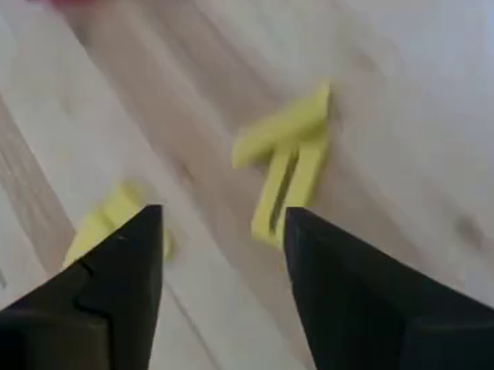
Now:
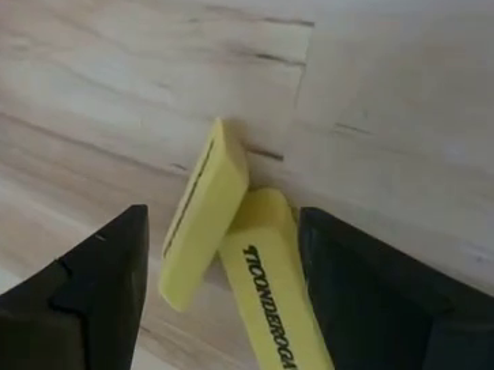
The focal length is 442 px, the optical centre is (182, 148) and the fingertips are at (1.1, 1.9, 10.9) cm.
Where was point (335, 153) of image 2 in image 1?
[372, 136]
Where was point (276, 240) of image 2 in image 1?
[315, 155]
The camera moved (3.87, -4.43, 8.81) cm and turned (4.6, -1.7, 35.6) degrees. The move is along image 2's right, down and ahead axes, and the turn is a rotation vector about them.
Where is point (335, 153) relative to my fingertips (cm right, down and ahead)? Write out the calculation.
Match in image 1: (372, 136)
Lens distortion: small
Without the rotation = (372, 136) rotated by (-4.6, 1.7, -35.6) degrees = (353, 57)
Disparity in y = 57 − 153 = -96 px
Pixels from centre = 57 − 148 = -91 px
Depth = (focal length × move down − pixels from centre × move ahead) ÷ disparity = (442 × (-4.43) − (-91) × 8.81) ÷ (-96) = (-1958.06 − (-801.71)) ÷ (-96) = -1156.35 ÷ (-96) = 12.0 cm
Right of the camera = (x − centre x) × depth ÷ focal length = (335 − 182) × 12.0 ÷ 442 = 4.2 cm
Down from the camera = (y − centre y) × depth ÷ focal length = (153 − 148) × 12.0 ÷ 442 = 0.1 cm
Offset = (right, down, depth) − fingertips = (4.2, 0.1, 12.0) − (1.1, 1.9, 10.9) = (3.1, -1.8, 1.1) cm
Between the fingers? no
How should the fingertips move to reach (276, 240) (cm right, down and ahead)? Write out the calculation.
Match in image 1: (315, 155)
Lens distortion: small
Without the rotation = (315, 155) rotated by (-4.6, 1.7, -35.6) degrees = (318, 105)
Disparity in y = 105 − 240 = -135 px
Pixels from centre = 105 − 148 = -43 px
Depth = (focal length × move down − pixels from centre × move ahead) ÷ disparity = (442 × (-4.43) − (-43) × 8.81) ÷ (-135) = (-1958.06 − (-378.83)) ÷ (-135) = -1579.23 ÷ (-135) = 11.7 cm
Right of the camera = (x − centre x) × depth ÷ focal length = (276 − 182) × 11.7 ÷ 442 = 2.5 cm
Down from the camera = (y − centre y) × depth ÷ focal length = (240 − 148) × 11.7 ÷ 442 = 2.4 cm
Offset = (right, down, depth) − fingertips = (2.5, 2.4, 11.7) − (1.1, 1.9, 10.9) = (1.4, 0.5, 0.8) cm
Between the fingers? maybe
